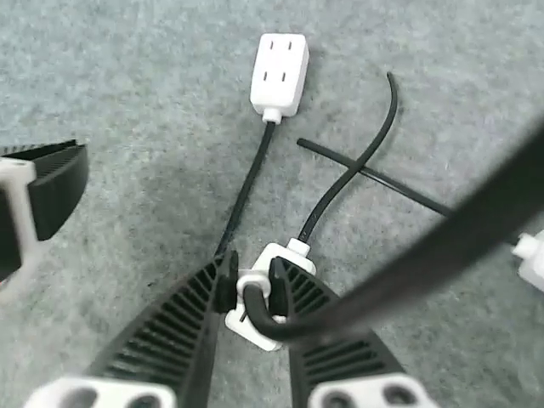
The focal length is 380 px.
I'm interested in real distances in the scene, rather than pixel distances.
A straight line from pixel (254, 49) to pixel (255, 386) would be eight inches long.
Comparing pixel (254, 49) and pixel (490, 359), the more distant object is pixel (254, 49).
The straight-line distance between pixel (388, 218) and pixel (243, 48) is six inches.
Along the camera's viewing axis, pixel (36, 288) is ten inches out.
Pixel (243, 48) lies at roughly eleven inches from the camera.
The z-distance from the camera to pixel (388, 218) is nine inches.
